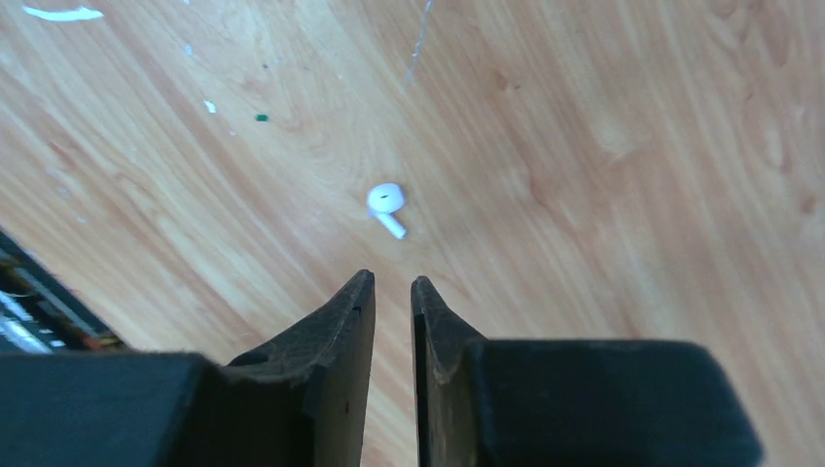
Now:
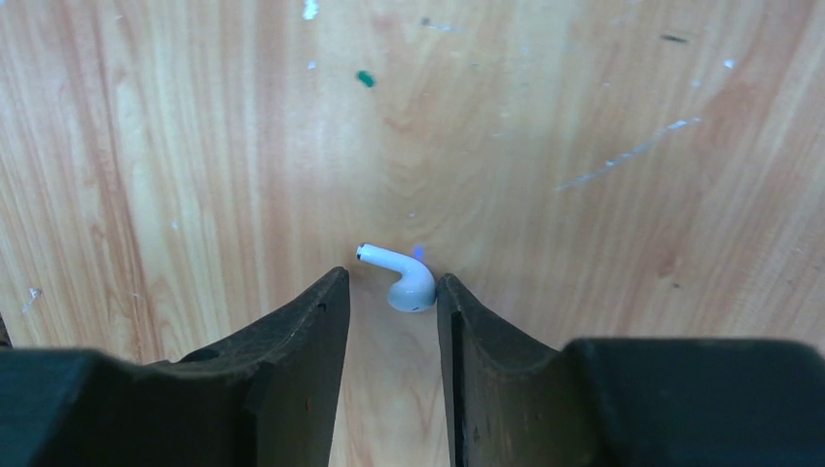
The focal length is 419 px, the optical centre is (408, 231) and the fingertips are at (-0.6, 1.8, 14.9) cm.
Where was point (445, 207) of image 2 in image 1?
[355, 149]
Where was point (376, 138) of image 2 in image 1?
[291, 142]
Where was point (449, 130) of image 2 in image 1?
[321, 108]
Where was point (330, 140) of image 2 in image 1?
[270, 161]
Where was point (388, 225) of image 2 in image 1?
[335, 184]
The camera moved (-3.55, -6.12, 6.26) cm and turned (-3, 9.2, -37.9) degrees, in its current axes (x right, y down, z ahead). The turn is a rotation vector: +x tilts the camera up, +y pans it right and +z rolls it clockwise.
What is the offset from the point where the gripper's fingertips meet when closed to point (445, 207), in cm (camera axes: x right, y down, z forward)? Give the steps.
Same point in image 1: (355, 149)
Lens distortion: small
Without the rotation = (355, 149) rotated by (3, -9.2, 37.9) degrees = (360, 88)
Shift in y = 88 - 207 = -119 px
Pixels from centre = 88 - 231 = -143 px
Depth = (focal length * move down - pixels from centre * move ahead) / shift = (419 * (-6.12) - (-143) * 6.26) / (-119) = (-2564.28 - (-895.18)) / (-119) = -1669.1 / (-119) = 14.0 cm
Right of the camera = (x - centre x) * depth / focal length = (445 - 408) * 14.0 / 419 = 1.2 cm
Down from the camera = (y - centre y) * depth / focal length = (207 - 231) * 14.0 / 419 = -0.8 cm
From the fingertips = (right, down, depth) - fingertips = (1.2, -0.8, 14.0) - (-0.6, 1.8, 14.9) = (1.8, -2.6, -0.9) cm
Is that point where the fingertips would close? no
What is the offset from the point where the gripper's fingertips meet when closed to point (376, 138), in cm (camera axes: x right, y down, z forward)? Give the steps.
Same point in image 1: (291, 142)
Lens distortion: small
Without the rotation = (291, 142) rotated by (3, -9.2, 37.9) degrees = (311, 37)
Shift in y = 37 - 138 = -101 px
Pixels from centre = 37 - 231 = -194 px
Depth = (focal length * move down - pixels from centre * move ahead) / shift = (419 * (-6.12) - (-194) * 6.26) / (-101) = (-2564.28 - (-1214.44)) / (-101) = -1349.84 / (-101) = 13.4 cm
Right of the camera = (x - centre x) * depth / focal length = (376 - 408) * 13.4 / 419 = -1.0 cm
Down from the camera = (y - centre y) * depth / focal length = (138 - 231) * 13.4 / 419 = -3.0 cm
From the fingertips = (right, down, depth) - fingertips = (-1.0, -3.0, 13.4) - (-0.6, 1.8, 14.9) = (-0.4, -4.8, -1.5) cm
Is that point where the fingertips would close? no
